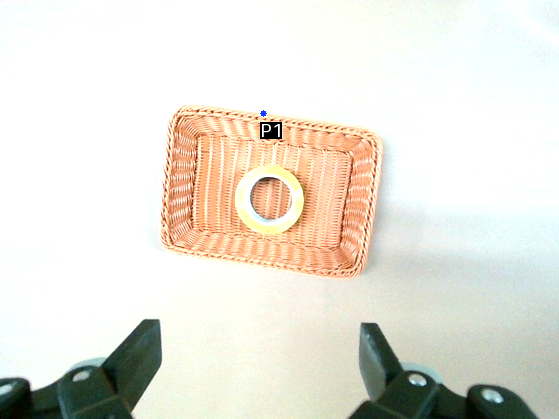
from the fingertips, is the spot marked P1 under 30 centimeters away no
